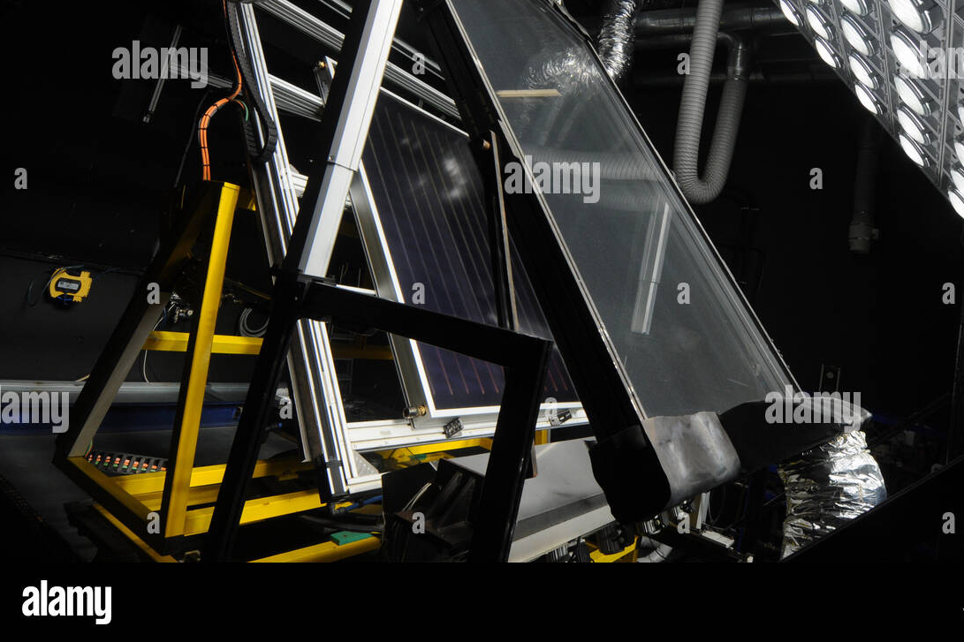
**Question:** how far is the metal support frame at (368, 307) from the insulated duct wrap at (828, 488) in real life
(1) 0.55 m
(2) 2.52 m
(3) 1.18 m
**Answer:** (3) 1.18 m

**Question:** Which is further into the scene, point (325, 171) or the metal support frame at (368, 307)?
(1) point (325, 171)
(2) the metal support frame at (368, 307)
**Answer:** (1) point (325, 171)

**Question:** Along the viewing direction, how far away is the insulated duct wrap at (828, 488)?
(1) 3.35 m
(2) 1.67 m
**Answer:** (2) 1.67 m

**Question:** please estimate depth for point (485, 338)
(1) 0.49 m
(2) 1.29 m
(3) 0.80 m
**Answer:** (2) 1.29 m

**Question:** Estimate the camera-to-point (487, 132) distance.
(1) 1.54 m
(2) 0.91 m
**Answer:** (1) 1.54 m

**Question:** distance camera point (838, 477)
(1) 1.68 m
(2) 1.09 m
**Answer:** (1) 1.68 m

